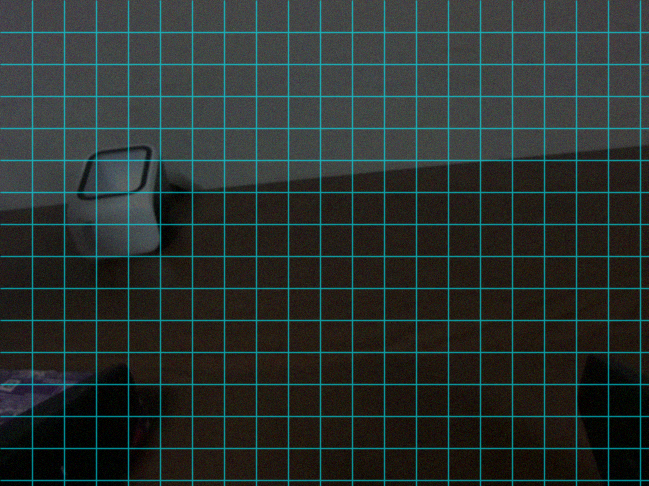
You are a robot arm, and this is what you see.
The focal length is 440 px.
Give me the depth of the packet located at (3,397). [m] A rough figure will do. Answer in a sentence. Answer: The estimated depth of the packet located at (3,397) from the camera is 0.25 metres.
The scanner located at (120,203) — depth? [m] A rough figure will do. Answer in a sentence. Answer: Seen from the camera, the scanner located at (120,203) lies at a depth of 0.45 metres.
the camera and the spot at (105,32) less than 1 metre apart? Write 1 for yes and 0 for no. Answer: 1
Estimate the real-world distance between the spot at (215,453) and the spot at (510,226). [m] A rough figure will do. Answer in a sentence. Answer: From the spot at (215,453) to the spot at (510,226) it is 0.35 metres.
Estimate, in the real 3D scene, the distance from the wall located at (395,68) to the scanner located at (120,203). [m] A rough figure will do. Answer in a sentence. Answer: The estimated distance from the scanner located at (120,203) to the wall located at (395,68) is 0.35 metres.
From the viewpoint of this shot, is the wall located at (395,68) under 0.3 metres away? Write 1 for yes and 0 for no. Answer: 0
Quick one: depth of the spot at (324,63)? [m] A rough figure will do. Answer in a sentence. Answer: The z-distance from the camera to the spot at (324,63) is 0.53 metres.
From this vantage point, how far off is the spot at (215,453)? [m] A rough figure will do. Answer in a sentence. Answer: From where the picture was taken, the spot at (215,453) is about 0.27 metres away.
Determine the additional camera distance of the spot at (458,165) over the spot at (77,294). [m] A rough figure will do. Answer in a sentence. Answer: Behind the spot at (77,294), at a greater camera distance, sits the spot at (458,165), by 0.17 metres.
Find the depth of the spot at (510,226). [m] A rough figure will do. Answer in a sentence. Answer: The spot at (510,226) appears at a camera distance of 0.45 metres.
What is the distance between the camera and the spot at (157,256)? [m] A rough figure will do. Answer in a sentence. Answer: From the viewpoint of this photo, the spot at (157,256) is 0.48 metres away.
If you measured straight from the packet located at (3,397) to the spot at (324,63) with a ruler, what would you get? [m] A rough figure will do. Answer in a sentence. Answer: The Euclidean distance from the packet located at (3,397) to the spot at (324,63) measures 0.45 metres.
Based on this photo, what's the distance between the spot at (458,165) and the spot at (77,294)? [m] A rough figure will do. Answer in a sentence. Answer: The actual distance between the spot at (458,165) and the spot at (77,294) is close to 0.49 metres.
